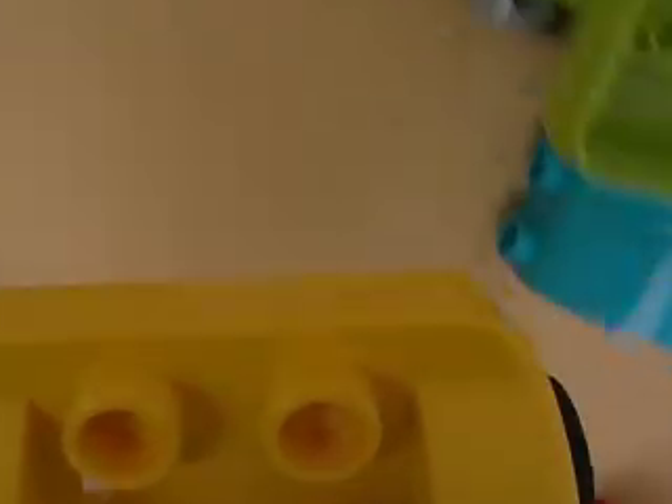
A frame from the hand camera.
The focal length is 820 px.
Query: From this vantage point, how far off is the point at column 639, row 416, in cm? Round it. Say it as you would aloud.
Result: Twenty-one centimetres
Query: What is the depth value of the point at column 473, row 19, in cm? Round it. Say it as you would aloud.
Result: Seventeen centimetres
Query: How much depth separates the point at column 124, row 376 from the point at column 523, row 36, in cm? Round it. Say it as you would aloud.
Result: Eleven centimetres
